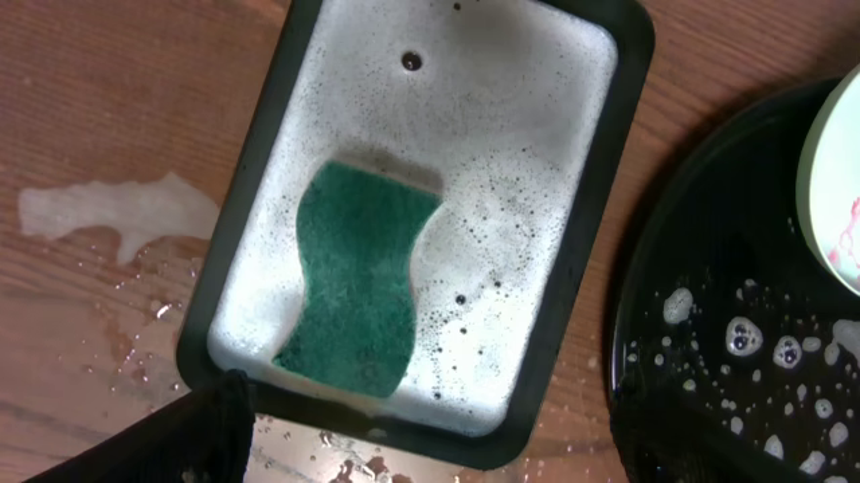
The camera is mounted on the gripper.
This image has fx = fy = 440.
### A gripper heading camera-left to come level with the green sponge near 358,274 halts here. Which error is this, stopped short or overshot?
Stopped short.

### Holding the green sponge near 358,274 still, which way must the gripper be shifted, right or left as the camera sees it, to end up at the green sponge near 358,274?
Left.

